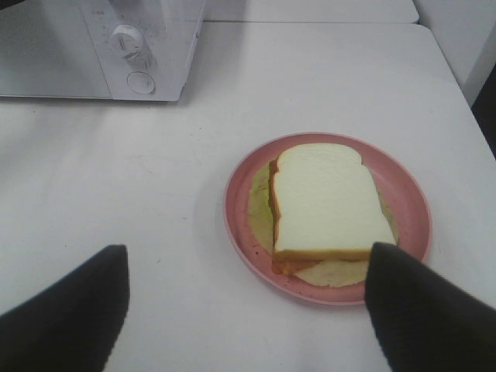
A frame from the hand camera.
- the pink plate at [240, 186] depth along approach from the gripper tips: 30 cm
